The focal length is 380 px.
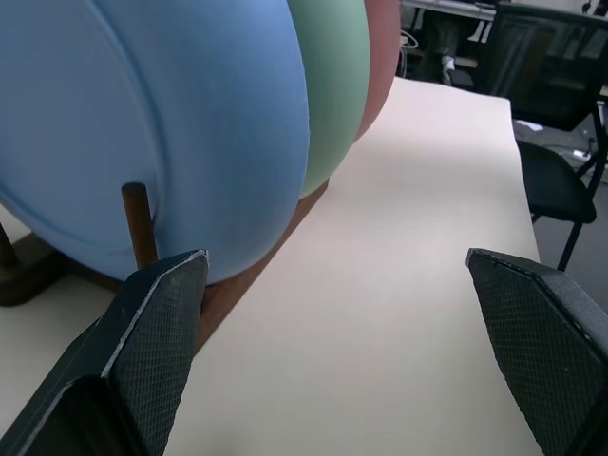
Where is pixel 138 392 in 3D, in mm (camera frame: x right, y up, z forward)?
(-27, -27, 60)

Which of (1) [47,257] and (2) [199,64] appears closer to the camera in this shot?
(2) [199,64]

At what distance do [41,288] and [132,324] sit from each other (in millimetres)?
182

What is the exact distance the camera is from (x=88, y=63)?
0.324 ft

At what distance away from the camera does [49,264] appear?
20.1 centimetres

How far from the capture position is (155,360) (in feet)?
0.22

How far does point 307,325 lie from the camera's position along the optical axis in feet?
0.68

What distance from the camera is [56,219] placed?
0.16m

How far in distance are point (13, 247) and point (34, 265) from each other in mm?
22

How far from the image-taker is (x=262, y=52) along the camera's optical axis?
103 mm

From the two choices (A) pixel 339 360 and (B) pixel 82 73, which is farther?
(A) pixel 339 360

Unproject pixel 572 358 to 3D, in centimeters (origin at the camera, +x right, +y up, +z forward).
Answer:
(4.5, -2.1, 6.2)

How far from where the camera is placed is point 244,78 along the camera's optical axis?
10.2 cm

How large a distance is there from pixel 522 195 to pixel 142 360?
1.231 ft

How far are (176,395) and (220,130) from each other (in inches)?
2.72

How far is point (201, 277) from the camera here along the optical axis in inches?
3.79

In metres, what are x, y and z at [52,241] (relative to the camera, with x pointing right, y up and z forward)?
(-0.116, -0.005, 0.170)

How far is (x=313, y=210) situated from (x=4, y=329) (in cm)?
20.0

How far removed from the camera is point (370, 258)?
25.3cm

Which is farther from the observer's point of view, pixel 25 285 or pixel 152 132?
pixel 25 285

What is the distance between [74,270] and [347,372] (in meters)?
0.16

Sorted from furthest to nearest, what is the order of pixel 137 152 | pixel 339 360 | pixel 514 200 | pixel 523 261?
pixel 514 200, pixel 339 360, pixel 137 152, pixel 523 261

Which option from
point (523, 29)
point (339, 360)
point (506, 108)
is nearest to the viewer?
point (339, 360)
